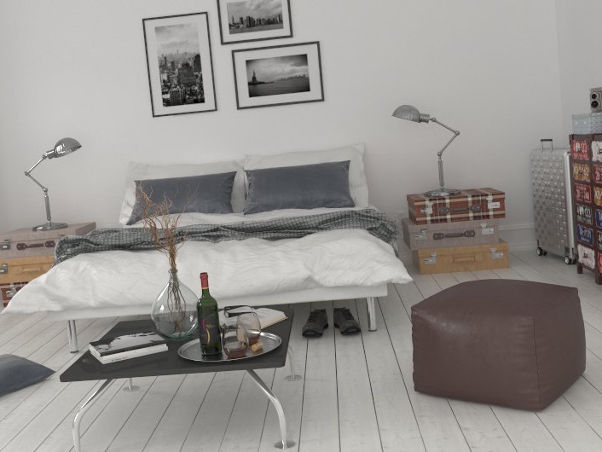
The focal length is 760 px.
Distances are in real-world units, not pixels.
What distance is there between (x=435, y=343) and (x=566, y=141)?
3651 millimetres

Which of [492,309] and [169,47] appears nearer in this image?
[492,309]

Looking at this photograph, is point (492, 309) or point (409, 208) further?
point (409, 208)

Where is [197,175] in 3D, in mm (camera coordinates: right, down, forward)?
(-824, -403, 5969)

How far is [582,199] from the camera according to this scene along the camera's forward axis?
4.96 metres

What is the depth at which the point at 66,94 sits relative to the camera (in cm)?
624

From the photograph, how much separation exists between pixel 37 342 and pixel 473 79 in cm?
386

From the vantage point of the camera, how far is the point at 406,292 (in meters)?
5.04

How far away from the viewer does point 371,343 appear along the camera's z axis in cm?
392

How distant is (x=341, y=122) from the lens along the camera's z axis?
6.19m

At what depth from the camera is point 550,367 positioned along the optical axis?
9.29ft

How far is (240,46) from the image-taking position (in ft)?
20.2

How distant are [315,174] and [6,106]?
2.73m

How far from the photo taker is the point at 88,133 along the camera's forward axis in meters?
6.27

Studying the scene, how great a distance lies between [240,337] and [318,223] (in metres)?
1.74

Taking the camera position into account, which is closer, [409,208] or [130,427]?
[130,427]

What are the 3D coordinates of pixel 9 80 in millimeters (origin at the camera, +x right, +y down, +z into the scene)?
(-2455, -1226, 6235)

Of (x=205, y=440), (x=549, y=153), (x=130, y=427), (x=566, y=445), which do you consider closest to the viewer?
(x=566, y=445)

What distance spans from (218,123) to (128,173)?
852 millimetres

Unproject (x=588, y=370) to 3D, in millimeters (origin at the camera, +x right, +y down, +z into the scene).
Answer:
(1204, 604, 3252)

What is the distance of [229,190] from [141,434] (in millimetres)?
3031

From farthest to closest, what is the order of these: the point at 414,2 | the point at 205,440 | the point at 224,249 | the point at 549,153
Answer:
1. the point at 414,2
2. the point at 549,153
3. the point at 224,249
4. the point at 205,440

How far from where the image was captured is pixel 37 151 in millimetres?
6299
